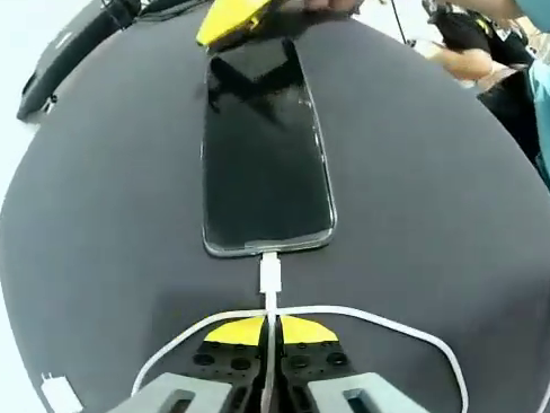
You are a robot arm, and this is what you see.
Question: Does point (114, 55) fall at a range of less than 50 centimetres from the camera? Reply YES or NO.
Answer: YES

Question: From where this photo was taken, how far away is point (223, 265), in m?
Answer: 0.133

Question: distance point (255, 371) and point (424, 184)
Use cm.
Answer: 13.1

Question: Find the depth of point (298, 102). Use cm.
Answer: 15.0

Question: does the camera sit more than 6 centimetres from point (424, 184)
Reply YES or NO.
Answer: YES

